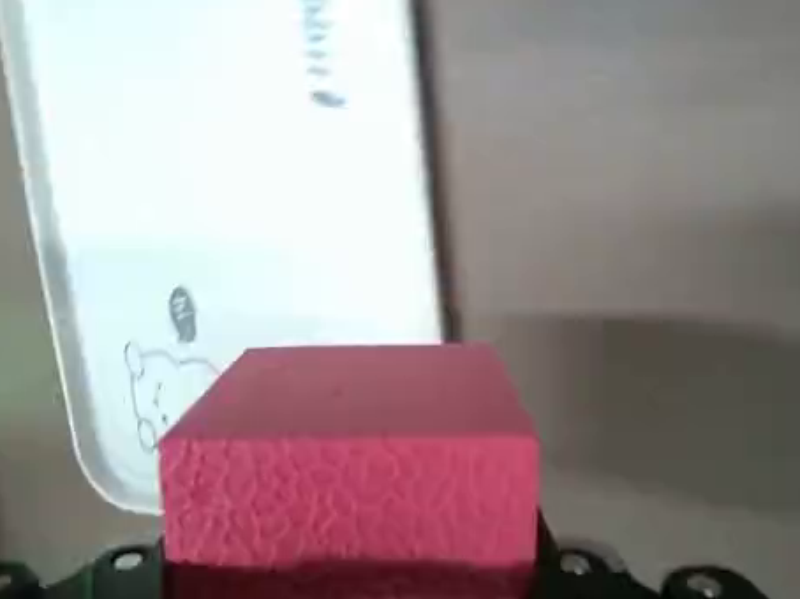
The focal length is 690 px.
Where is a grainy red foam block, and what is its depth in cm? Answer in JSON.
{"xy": [353, 487], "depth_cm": 10.8}
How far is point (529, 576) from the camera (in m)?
0.106
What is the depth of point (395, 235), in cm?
28.1
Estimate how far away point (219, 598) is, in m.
0.107
